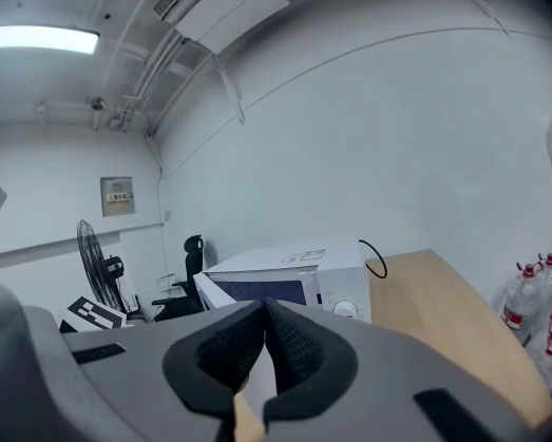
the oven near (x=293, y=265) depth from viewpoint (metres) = 0.34
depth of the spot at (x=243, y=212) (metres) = 1.47
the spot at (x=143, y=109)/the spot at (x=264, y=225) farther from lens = spot at (x=143, y=109)
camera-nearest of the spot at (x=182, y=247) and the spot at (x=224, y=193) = spot at (x=224, y=193)
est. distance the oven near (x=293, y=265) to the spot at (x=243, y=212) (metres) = 1.20
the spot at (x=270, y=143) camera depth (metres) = 1.25
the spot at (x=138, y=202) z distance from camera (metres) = 1.95
